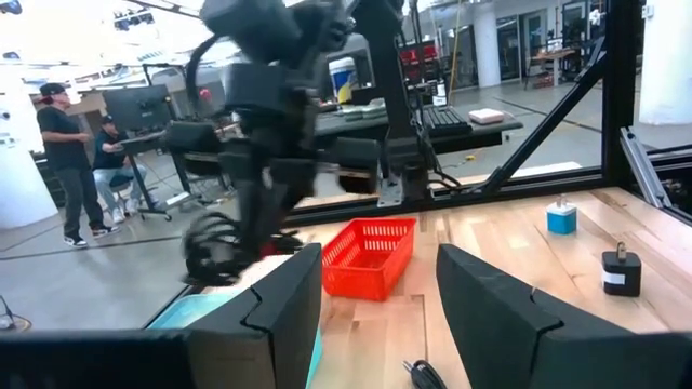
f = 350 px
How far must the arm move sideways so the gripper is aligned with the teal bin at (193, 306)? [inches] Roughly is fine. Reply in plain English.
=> The off-center distance of the teal bin at (193, 306) from the gripper centerline is 8 in left.
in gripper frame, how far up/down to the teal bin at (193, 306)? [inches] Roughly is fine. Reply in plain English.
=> For the arm to point straight at the teal bin at (193, 306), its up/down shift in the end effector's frame is 9 in down.
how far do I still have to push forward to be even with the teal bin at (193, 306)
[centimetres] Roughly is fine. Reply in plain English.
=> Moving straight along its axis, the tool tip reaches the level of the teal bin at (193, 306) after 28 cm.
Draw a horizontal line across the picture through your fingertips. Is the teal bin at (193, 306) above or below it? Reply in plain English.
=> The teal bin at (193, 306) appears below the fingertips in the picture.
